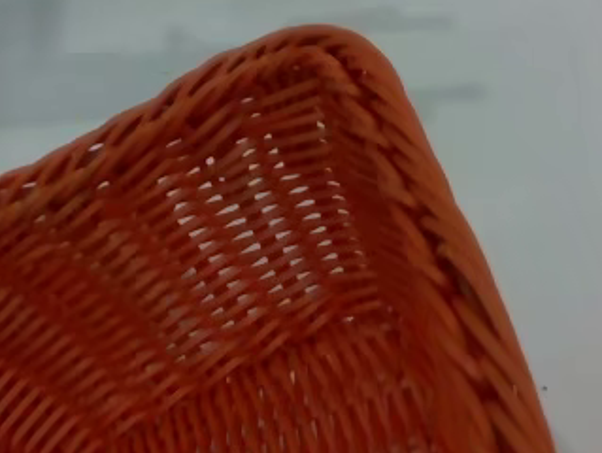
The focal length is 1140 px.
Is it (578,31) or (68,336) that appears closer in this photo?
(68,336)

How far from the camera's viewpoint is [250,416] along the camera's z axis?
42.7 centimetres

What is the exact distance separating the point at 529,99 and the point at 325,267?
7.49 inches

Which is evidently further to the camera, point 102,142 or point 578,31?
point 578,31

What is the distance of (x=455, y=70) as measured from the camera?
588 mm

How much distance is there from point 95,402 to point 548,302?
184mm

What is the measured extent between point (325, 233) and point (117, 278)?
0.254ft

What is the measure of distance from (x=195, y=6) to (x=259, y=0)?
0.121 ft

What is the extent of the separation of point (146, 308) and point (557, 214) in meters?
0.193

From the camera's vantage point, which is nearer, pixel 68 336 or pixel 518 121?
pixel 68 336

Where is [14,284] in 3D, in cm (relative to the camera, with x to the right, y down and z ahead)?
(-9.7, 1.9, 38.9)

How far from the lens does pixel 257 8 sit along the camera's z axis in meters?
0.641

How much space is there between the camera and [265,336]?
17.31 inches

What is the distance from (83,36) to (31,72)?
0.136 ft

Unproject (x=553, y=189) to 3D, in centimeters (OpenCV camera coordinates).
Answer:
(11.4, -1.7, 51.8)

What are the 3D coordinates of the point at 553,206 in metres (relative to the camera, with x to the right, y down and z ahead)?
(0.112, -0.009, 0.511)

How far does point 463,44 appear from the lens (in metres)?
0.606

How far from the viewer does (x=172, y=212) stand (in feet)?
1.321

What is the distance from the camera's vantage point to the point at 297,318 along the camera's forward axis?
1.444ft

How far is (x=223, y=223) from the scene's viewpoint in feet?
1.353

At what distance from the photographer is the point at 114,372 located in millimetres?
429
